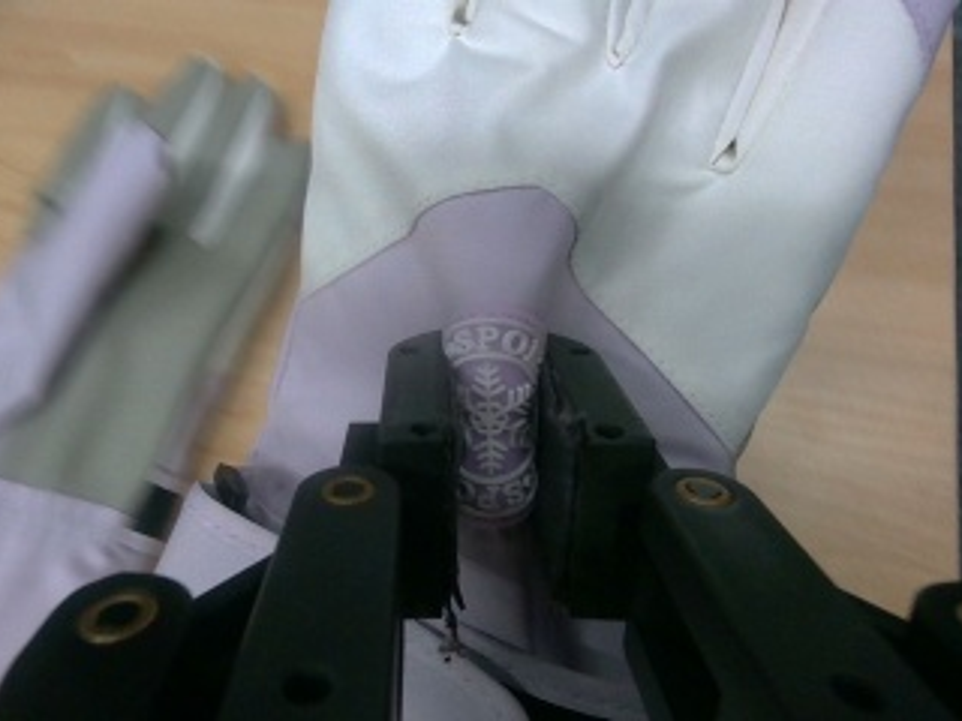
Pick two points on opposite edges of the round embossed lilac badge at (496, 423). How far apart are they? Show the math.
Physical size ≈ 2.7 cm
Endpoints: (496, 316), (496, 521)
Apparent size = 521 − 316 = 205 px
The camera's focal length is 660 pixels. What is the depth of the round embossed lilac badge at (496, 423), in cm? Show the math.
Depth = focal length × physical size / apparent size = 660 × 2.7 / 205 = 8.7 cm
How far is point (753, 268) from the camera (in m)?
0.108
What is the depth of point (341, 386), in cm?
11.9
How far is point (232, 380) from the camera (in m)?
0.244
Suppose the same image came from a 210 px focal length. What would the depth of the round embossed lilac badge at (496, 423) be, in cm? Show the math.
Depth = focal length × physical size / apparent size = 210 × 2.7 / 205 = 2.8 cm
